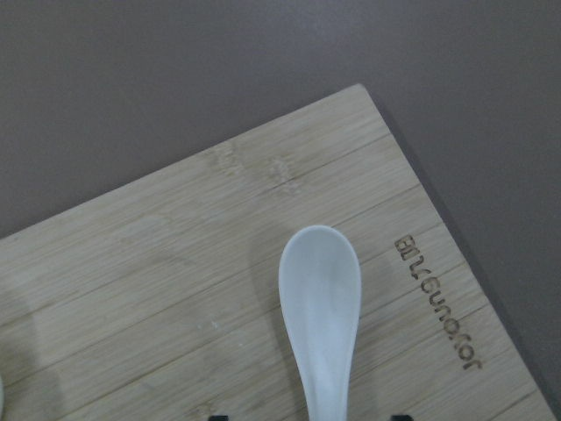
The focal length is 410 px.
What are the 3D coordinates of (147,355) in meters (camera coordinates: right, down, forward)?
(-0.061, 0.065, 0.186)

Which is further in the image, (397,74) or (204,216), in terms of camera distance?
(397,74)

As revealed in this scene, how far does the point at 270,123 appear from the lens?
21.6cm

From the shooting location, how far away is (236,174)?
20.8cm

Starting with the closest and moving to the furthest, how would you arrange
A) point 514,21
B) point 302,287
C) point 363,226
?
1. point 302,287
2. point 363,226
3. point 514,21

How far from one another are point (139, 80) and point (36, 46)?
0.061 meters

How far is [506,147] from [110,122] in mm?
223

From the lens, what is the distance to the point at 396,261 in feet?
0.671

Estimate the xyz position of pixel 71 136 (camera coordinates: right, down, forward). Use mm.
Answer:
(-111, -41, 216)

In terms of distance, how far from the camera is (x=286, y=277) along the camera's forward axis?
7.28 inches

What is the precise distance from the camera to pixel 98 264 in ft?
0.635

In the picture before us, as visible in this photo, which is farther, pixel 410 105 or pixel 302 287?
pixel 410 105

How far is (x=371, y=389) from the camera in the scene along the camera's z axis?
7.48 inches

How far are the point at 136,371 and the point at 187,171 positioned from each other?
0.318ft

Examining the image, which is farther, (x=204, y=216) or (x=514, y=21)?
(x=514, y=21)

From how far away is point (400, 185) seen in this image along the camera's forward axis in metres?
0.214

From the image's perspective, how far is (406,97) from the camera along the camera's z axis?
0.238m

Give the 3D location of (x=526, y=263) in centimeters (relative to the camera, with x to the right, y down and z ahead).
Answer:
(13.4, 2.8, 22.3)

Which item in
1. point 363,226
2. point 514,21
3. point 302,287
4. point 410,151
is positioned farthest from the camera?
point 514,21

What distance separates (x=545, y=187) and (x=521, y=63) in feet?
0.256

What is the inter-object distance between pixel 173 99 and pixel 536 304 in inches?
8.92

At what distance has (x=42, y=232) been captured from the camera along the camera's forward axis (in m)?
0.195

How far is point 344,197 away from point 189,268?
8.5cm
